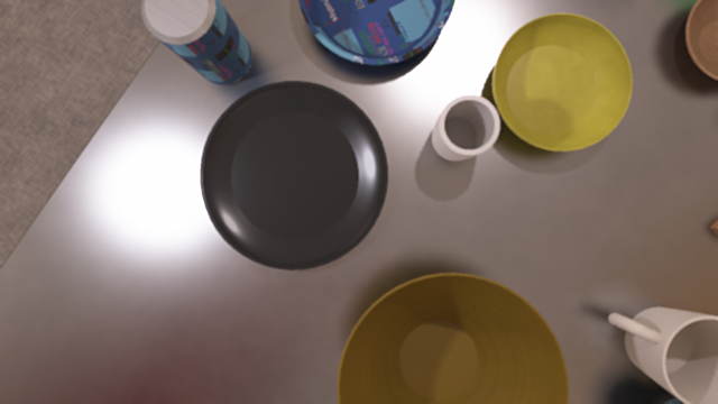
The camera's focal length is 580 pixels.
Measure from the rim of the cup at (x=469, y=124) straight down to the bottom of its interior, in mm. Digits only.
68
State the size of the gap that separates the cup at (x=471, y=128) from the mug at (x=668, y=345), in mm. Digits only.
176
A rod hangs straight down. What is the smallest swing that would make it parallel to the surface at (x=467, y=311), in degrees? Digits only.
34
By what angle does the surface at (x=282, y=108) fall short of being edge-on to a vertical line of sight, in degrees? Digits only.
74
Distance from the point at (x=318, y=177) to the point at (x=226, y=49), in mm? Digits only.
140
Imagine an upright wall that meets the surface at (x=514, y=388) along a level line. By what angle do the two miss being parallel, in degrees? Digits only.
33
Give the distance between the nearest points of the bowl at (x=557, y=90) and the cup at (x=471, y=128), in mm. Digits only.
12
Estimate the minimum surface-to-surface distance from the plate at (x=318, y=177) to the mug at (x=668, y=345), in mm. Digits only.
214
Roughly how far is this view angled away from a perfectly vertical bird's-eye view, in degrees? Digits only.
2
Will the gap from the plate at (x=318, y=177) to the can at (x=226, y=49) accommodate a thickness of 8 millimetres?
yep
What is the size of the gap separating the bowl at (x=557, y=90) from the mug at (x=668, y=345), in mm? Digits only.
142
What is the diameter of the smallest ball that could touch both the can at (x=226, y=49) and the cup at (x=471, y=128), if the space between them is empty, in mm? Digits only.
176
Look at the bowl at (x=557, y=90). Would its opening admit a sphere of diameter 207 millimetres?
nope
